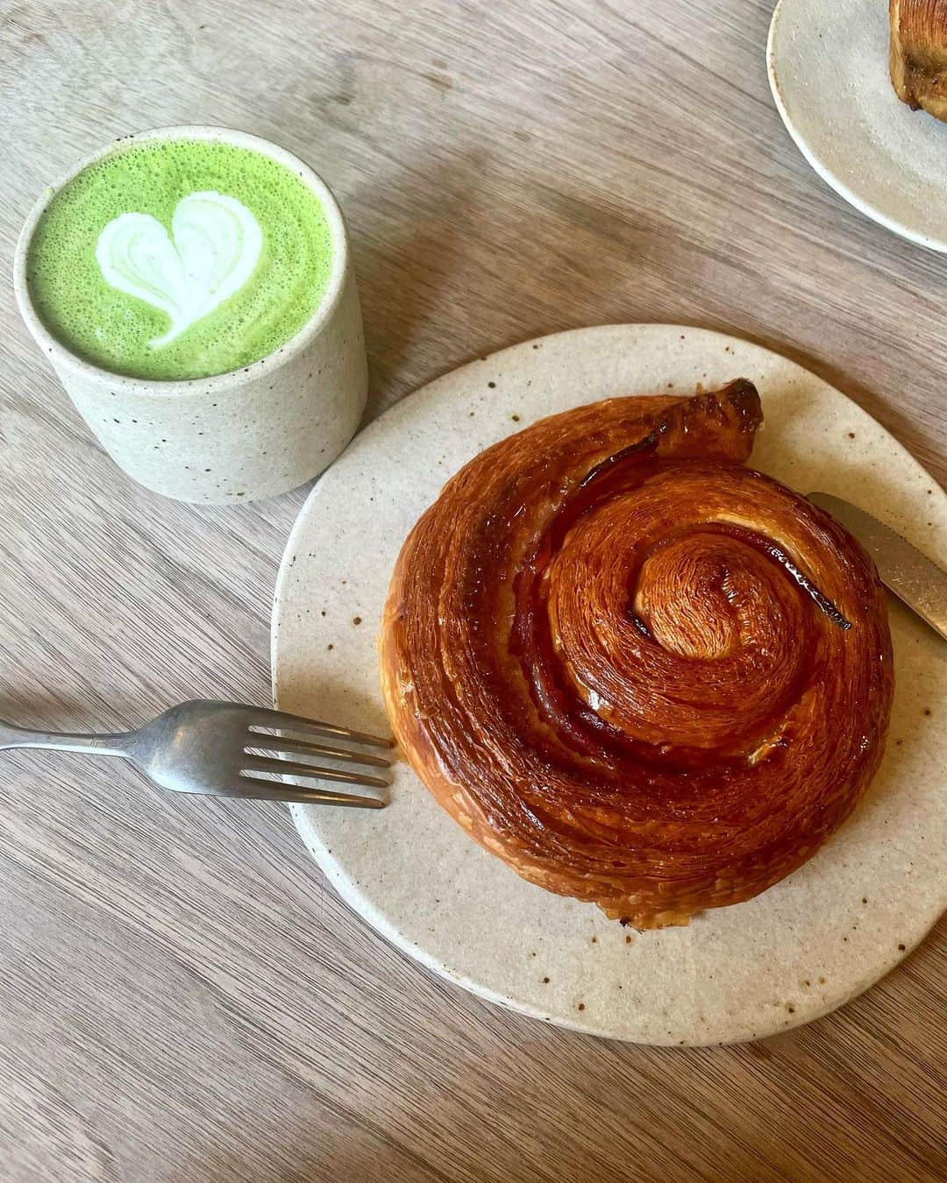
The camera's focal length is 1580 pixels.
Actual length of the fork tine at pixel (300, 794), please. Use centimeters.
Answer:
3.9 cm
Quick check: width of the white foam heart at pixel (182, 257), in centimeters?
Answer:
4.1 cm
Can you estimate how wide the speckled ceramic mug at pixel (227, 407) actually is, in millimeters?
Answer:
80 mm
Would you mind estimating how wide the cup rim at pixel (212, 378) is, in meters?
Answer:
0.083 m
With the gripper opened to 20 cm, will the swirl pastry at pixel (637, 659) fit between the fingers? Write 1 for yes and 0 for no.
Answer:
1
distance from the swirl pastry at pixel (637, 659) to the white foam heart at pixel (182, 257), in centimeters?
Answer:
15.2 cm
